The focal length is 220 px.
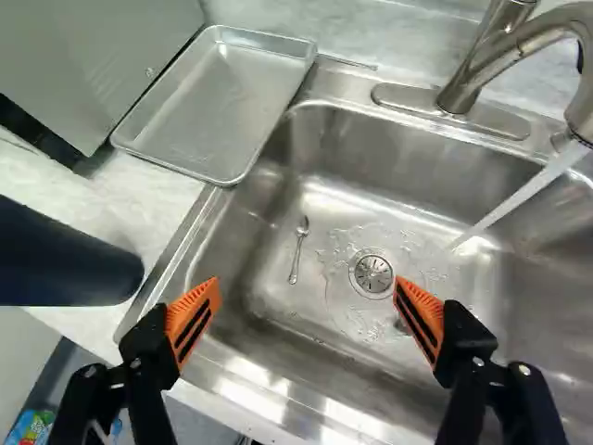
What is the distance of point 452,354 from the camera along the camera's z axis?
11.1 centimetres

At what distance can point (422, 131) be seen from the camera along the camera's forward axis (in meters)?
0.370

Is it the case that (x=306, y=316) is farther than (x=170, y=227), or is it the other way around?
(x=306, y=316)

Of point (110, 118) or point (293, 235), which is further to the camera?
point (293, 235)

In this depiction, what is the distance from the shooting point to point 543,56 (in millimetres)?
316

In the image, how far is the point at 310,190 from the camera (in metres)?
0.545

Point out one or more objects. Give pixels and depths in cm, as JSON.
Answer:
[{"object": "steel sink", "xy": [371, 153], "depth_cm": 44.0}]

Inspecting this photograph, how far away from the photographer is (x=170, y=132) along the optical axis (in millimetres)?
372

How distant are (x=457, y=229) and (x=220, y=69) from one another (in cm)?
60.4

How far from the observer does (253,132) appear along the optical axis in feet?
1.195

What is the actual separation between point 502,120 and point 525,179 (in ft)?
0.349

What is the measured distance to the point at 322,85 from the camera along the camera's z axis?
1.311ft

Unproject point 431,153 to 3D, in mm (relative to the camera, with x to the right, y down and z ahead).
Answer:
(227, -141, 396)

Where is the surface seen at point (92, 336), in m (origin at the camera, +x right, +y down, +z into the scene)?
(-0.267, 0.131, 0.272)

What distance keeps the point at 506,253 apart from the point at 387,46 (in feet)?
1.561

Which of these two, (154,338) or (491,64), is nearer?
(154,338)

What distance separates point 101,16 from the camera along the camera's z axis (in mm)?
270

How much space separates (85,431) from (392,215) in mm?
548
